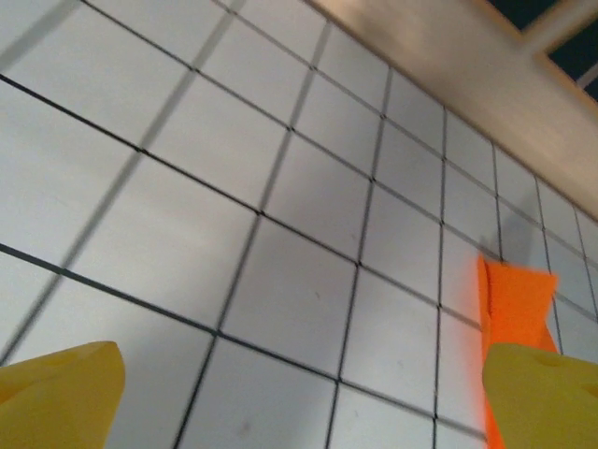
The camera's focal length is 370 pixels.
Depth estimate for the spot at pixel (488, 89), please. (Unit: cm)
51.6 centimetres.
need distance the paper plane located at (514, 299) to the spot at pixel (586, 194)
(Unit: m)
0.387 metres.
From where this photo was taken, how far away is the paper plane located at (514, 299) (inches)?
14.7 inches.
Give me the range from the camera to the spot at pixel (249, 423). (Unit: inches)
9.1 inches.
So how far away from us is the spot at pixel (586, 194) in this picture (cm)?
62.1 centimetres.
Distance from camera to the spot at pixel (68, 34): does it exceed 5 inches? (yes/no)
Yes.
